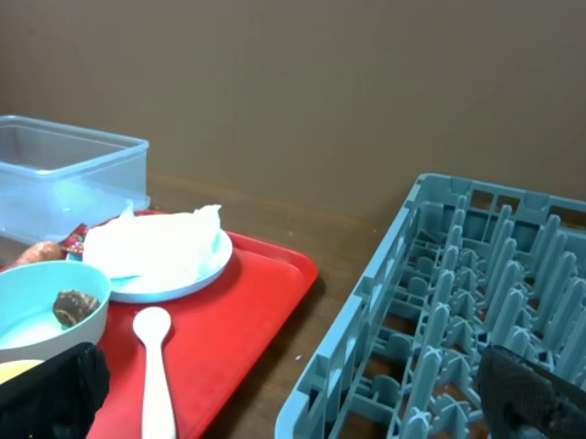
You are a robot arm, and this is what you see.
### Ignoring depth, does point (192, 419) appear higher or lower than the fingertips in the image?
lower

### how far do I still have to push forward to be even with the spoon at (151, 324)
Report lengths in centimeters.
22.4

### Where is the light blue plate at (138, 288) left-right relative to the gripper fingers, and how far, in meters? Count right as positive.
-0.154

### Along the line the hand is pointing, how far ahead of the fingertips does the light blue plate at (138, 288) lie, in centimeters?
25.8

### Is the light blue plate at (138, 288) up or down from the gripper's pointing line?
down

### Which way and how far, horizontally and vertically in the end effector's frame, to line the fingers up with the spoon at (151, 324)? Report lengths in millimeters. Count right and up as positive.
-132, -174

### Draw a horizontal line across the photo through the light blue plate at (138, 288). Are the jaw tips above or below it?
below

